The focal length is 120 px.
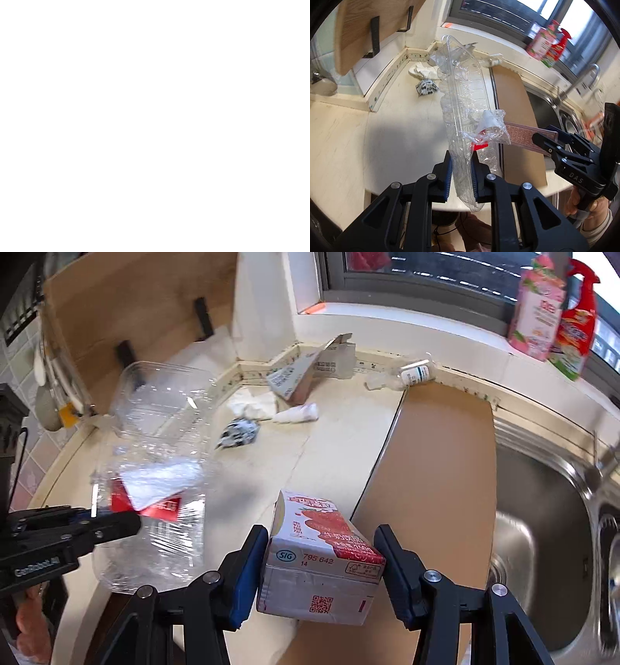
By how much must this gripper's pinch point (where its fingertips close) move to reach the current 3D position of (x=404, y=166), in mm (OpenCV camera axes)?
(-117, 51, 81)

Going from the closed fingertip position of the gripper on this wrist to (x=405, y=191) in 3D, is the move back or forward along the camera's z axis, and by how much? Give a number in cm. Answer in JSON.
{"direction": "back", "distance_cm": 6.5}

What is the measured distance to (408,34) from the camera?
0.983ft

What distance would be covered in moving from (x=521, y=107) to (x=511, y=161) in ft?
0.72

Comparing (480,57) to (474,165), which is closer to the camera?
(474,165)

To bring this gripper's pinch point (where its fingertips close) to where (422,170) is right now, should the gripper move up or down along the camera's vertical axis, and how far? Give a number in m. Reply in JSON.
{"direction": "down", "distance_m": 0.057}

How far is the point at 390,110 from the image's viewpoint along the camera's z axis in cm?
26.1

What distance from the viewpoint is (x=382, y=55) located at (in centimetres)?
22.7

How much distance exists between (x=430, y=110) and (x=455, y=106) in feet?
0.63

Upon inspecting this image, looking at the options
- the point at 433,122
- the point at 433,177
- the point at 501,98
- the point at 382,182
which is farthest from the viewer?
the point at 501,98

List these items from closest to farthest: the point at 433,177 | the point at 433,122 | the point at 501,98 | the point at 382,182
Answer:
the point at 433,177 → the point at 382,182 → the point at 433,122 → the point at 501,98

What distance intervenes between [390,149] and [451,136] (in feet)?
0.58

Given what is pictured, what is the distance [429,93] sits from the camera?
1.014 feet

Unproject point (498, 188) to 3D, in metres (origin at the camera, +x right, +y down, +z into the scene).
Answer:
(0.022, 0.040, 0.066)

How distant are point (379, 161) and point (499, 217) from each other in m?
0.25

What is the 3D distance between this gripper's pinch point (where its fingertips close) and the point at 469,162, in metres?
0.03

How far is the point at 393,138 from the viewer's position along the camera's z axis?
23.0cm

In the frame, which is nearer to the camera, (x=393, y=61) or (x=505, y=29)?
(x=393, y=61)

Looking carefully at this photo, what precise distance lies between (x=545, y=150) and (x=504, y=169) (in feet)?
0.42

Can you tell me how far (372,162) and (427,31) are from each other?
417 millimetres

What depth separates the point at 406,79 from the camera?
316 millimetres

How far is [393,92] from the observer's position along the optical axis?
28.7cm

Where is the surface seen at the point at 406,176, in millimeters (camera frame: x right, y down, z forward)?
(-110, 104, 203)

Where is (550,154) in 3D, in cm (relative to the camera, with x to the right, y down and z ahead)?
(12.0, 4.2, 13.0)

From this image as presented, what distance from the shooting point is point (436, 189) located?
0.07m

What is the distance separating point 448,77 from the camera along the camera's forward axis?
119 mm

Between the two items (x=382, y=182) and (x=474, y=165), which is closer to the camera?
(x=474, y=165)
